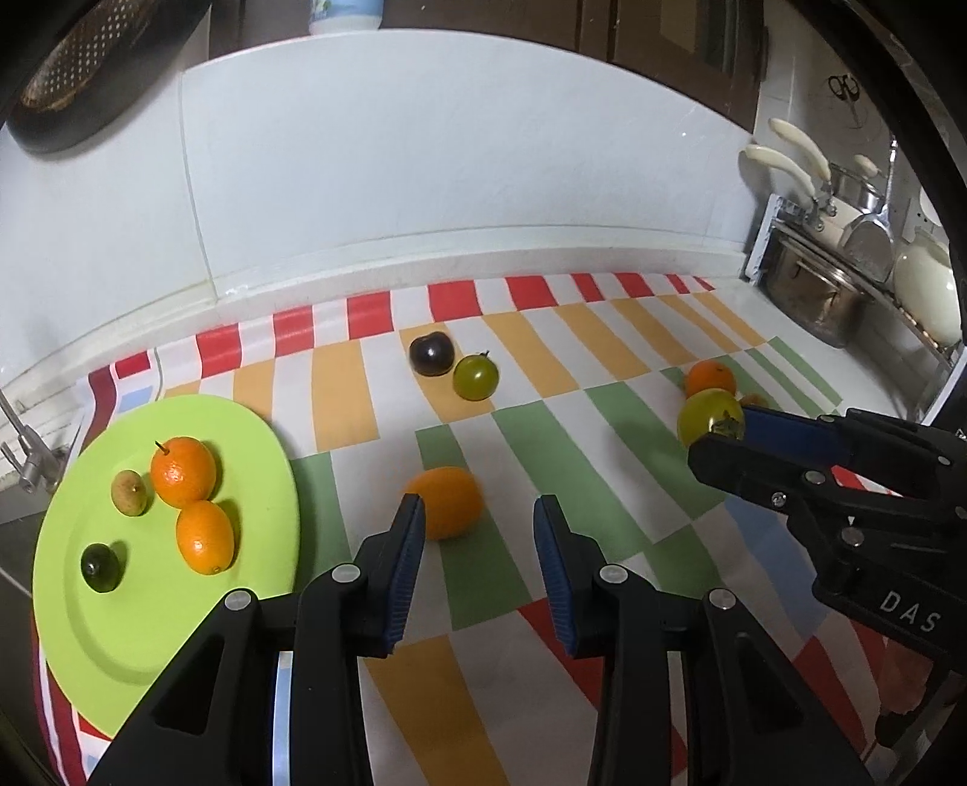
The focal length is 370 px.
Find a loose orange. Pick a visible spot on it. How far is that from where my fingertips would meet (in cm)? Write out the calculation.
Where the fingertips would meet: pixel (478, 507), depth ≈ 13.1 cm
Loose orange: pixel (448, 502), depth ≈ 15.2 cm
Ahead = object depth - fingertip depth = 15.2 - 13.1 = 2.1 cm
Right of the fingertips ≈ -1.3 cm
Down from the fingertips ≈ 0.4 cm
Total distance = √(ahead² + right² + down²) = √(2.1² + (-1.3)² + 0.4²) = 2.5 cm
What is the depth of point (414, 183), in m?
0.260
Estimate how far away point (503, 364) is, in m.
0.265
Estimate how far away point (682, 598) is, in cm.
7.0
